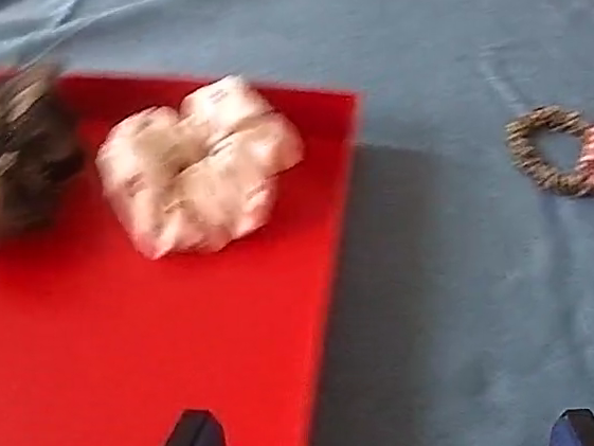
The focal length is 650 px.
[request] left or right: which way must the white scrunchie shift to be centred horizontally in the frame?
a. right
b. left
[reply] a
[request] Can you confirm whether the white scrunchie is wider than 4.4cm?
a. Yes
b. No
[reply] a
